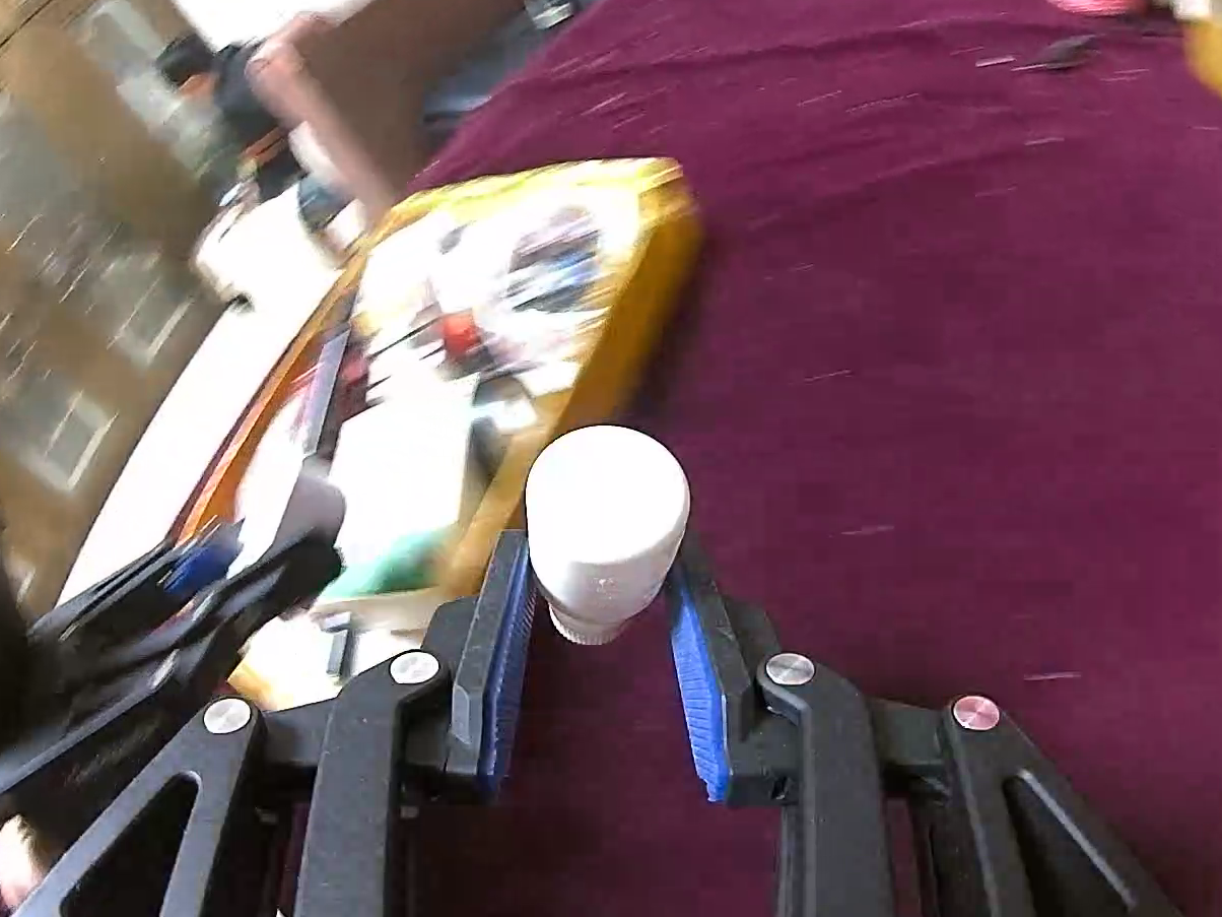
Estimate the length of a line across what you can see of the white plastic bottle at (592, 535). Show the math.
Actual span ≈ 2.5 cm
Opposite edges: (527, 535), (684, 535)
Span in pixels = 684 - 527 = 157 px
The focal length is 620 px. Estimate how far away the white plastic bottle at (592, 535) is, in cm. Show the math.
Distance = focal length × actual span / span in pixels = 620 × 2.5 / 157 = 9.9 cm
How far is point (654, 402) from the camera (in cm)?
27.9
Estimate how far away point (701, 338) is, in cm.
28.9
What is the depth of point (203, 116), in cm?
254.1
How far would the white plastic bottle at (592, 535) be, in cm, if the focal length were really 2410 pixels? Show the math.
Distance = focal length × actual span / span in pixels = 2410 × 2.5 / 157 = 38.4 cm
